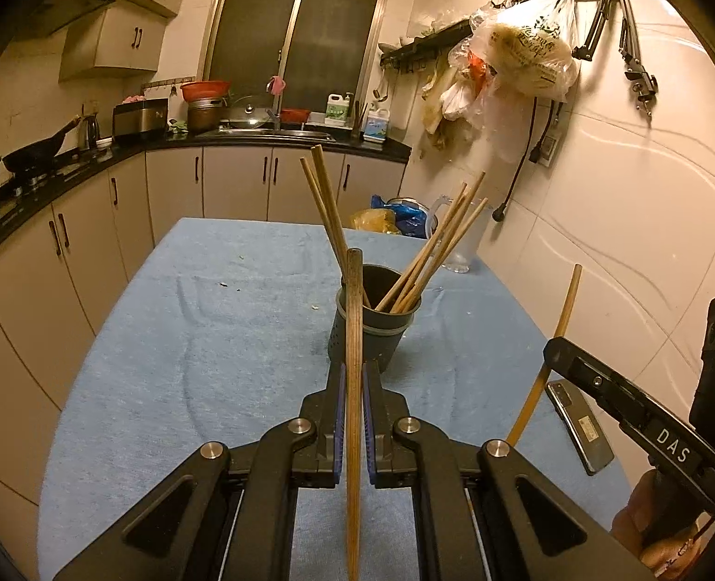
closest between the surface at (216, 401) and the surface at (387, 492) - The surface at (387, 492).
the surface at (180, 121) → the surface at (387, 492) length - 81.7 inches.
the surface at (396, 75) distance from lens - 58.1 inches.
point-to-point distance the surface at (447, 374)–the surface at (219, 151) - 55.7 inches.
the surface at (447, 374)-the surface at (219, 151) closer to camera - The surface at (447, 374).
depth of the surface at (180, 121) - 53.2 inches.
